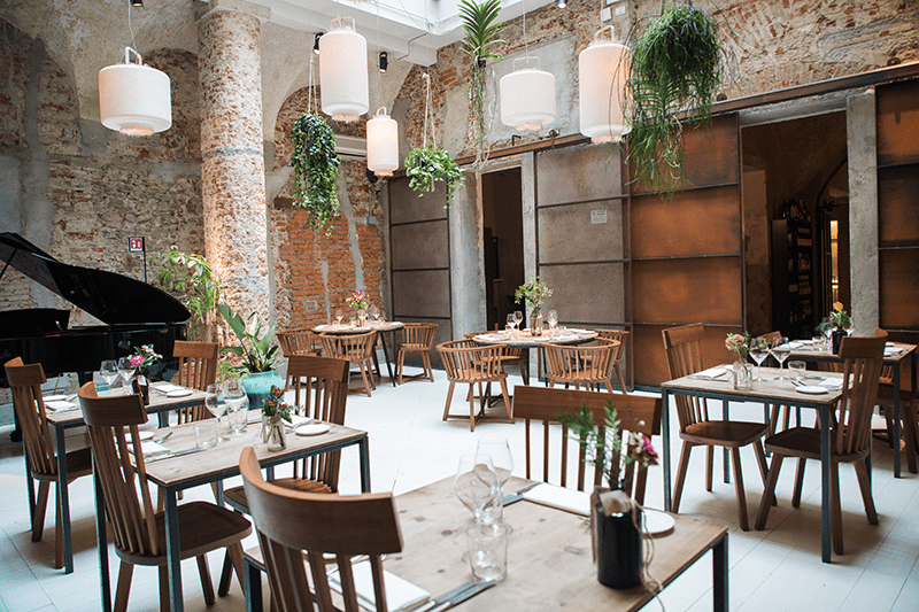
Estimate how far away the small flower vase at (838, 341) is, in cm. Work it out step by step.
Edges: (843, 328), (832, 352)
Real span ≈ 19.3 cm
Apparent span = √((843 − 832)² + (352 − 328)²) = 26 px
Focal length ≈ 610 px
Distance = focal length × real span / apparent span = 610 × 19.3 / 26 = 452.8 cm
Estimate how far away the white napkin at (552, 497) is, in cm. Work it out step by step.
Edges: (523, 493), (590, 510)
Real span ≈ 20.4 cm
Apparent span = √((590 − 523)² + (510 − 493)²) = 69 px
Distance = focal length × real span / apparent span = 610 × 20.4 / 69 = 180.3 cm
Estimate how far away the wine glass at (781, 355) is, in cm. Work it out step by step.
Edges: (774, 339), (784, 378)
Real span ≈ 24.6 cm
Apparent span = √((784 − 774)² + (378 − 339)²) = 40 px
Distance = focal length × real span / apparent span = 610 × 24.6 / 40 = 375.1 cm
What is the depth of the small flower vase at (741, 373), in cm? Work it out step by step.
Edges: (742, 359), (742, 390)
Real span ≈ 16.5 cm
Apparent span = 390 − 359 = 31 px
Distance = focal length × real span / apparent span = 610 × 16.5 / 31 = 324.7 cm
